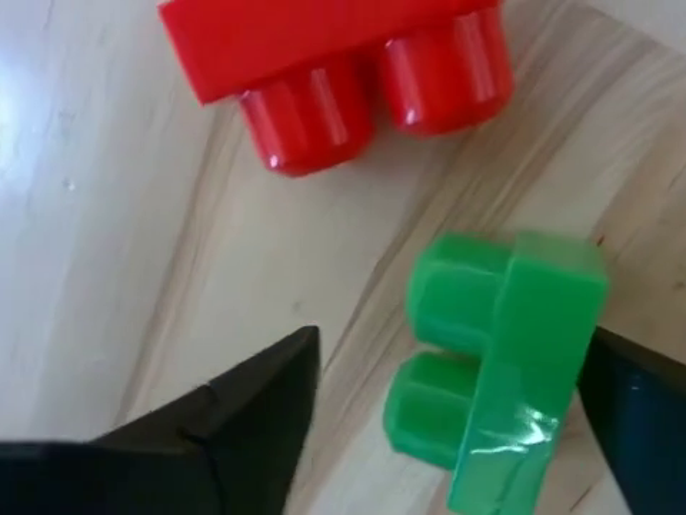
**Question:** In 'from the camera, the green block located at [496, 364] is on the ___ of the red block located at [339, 59]', which option is correct, right or left?
**Answer:** Right

**Question:** If you tore the picture into two strips with a vertical tear separating the red block located at [339, 59] from the green block located at [496, 364], which strip would the green block located at [496, 364] be on, the left or right strip?
**Answer:** Right

